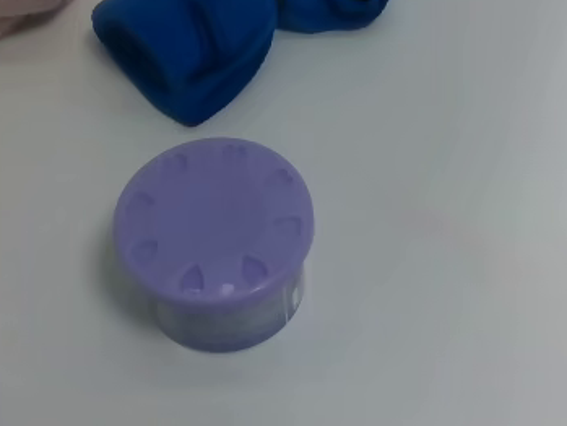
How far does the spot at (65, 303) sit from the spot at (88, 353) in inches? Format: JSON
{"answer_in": 1.1}
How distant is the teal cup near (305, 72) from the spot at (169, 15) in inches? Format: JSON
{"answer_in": null}
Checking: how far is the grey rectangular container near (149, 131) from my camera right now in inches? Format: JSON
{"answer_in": null}
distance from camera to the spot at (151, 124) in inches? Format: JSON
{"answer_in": 19.0}
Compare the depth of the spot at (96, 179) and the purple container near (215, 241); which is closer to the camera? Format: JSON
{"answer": "purple container near (215, 241)"}
